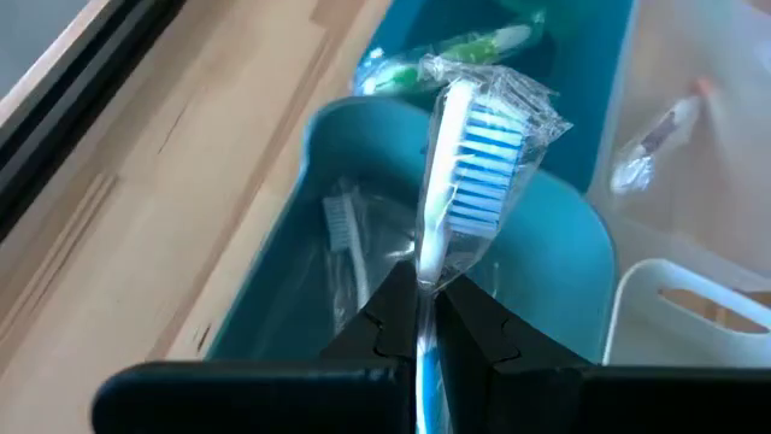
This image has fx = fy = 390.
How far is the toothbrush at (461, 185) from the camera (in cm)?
8.7
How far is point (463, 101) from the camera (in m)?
0.08
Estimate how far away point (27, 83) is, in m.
0.20
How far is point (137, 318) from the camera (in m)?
0.19
